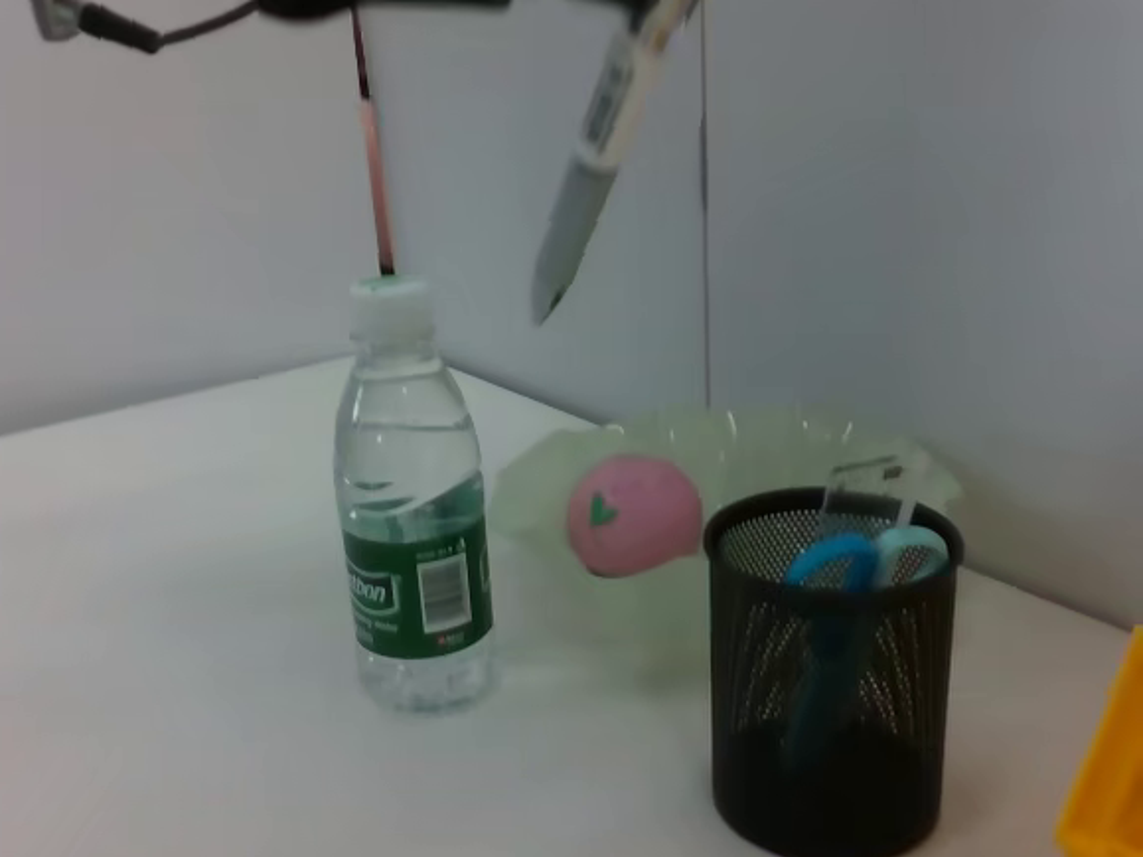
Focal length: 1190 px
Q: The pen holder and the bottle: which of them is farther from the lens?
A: The bottle.
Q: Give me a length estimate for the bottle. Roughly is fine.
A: Roughly 18 centimetres.
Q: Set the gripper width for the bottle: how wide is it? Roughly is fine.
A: Roughly 6 centimetres.
